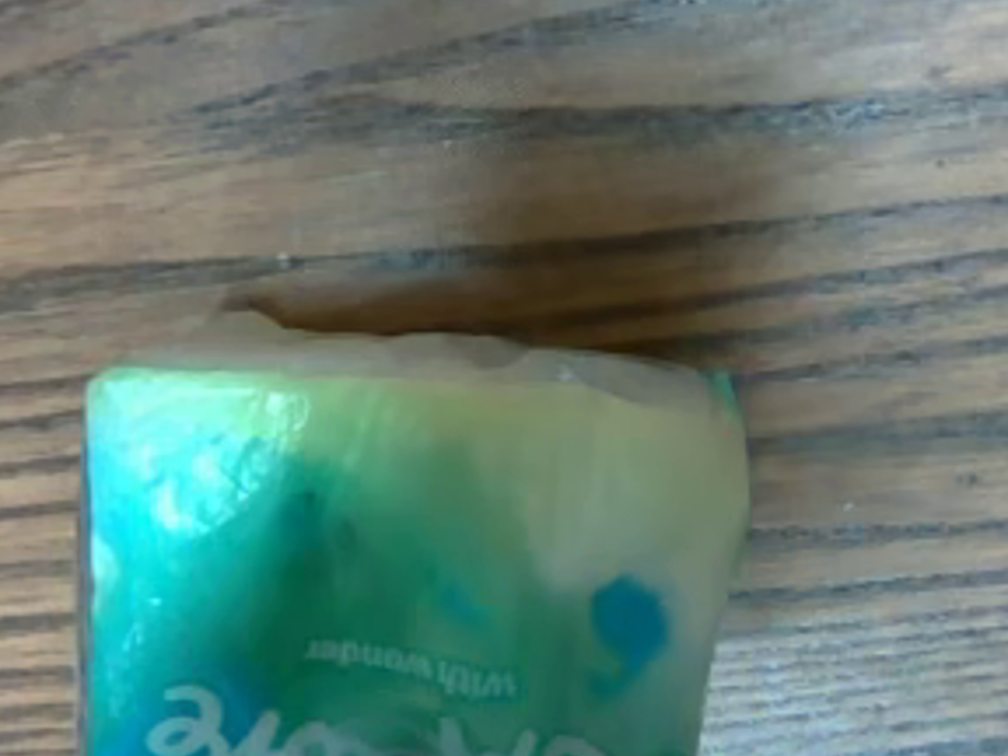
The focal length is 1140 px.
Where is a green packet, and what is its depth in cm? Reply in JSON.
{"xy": [414, 523], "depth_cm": 8.7}
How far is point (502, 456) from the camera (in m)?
0.085
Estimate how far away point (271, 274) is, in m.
0.110
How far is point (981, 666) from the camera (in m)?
0.115
